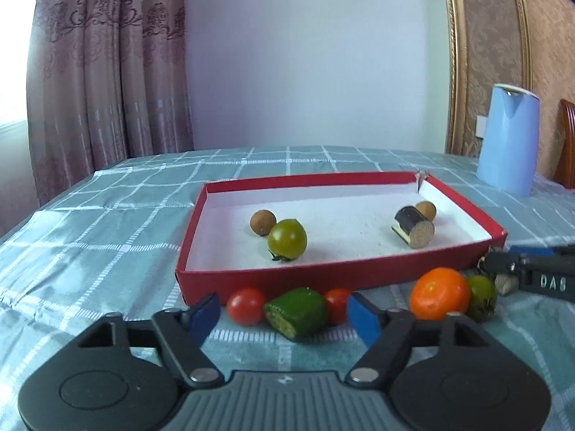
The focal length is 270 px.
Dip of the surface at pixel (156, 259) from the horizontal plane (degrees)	0
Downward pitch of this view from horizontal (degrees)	26
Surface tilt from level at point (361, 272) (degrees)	88
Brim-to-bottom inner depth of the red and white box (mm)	31
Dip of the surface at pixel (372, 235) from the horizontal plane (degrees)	1
